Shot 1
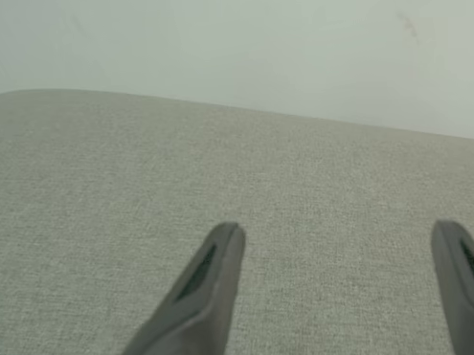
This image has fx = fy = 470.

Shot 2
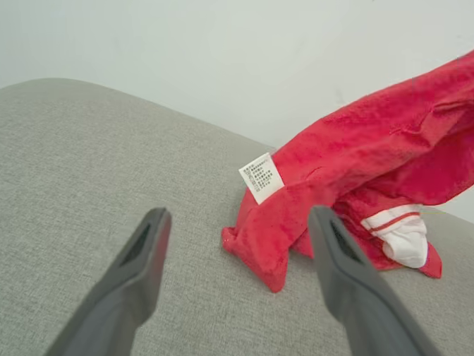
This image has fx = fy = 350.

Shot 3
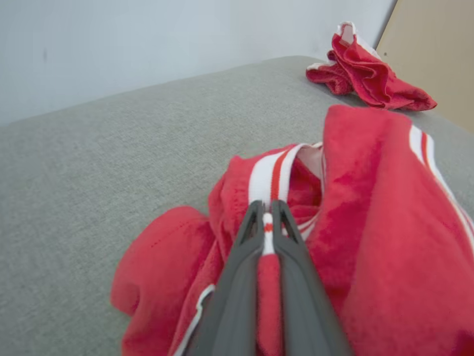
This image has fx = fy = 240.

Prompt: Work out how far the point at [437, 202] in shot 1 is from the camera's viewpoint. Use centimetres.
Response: 32.5 cm

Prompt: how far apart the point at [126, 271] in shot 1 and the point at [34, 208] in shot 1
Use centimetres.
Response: 8.6 cm

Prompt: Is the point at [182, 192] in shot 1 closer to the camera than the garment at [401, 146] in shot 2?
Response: no

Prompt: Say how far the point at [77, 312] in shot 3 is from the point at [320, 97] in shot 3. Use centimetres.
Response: 35.5 cm

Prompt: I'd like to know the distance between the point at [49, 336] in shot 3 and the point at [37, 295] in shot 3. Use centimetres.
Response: 2.4 cm

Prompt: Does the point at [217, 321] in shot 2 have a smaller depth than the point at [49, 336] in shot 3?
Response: no

